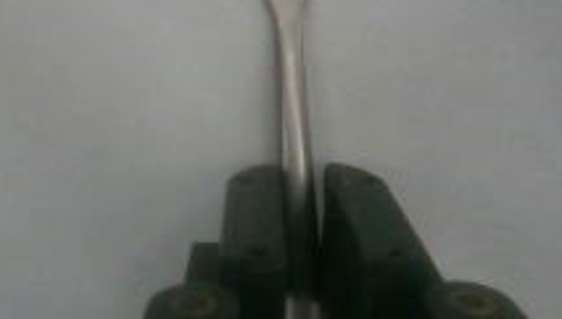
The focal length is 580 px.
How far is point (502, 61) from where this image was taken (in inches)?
4.36

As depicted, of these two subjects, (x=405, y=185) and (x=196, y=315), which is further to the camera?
(x=405, y=185)

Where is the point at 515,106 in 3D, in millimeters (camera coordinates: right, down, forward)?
(44, -10, 112)

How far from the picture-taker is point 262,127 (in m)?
0.109

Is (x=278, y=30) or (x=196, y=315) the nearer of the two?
(x=196, y=315)

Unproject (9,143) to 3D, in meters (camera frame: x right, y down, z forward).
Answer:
(-0.052, -0.003, 0.107)

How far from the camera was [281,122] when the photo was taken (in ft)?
0.357

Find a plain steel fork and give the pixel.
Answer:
(288, 27)

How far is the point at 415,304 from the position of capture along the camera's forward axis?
0.231 feet

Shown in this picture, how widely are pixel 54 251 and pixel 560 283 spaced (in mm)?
99

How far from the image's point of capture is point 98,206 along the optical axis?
0.357 feet

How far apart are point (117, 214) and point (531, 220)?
8.0cm

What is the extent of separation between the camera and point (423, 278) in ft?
0.233

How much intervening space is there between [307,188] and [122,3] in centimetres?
5.0

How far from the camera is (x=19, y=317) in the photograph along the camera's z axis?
0.109 meters

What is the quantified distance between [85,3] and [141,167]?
3.2 centimetres

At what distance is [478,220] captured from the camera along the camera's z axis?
0.113 meters

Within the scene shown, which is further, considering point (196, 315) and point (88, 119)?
point (88, 119)
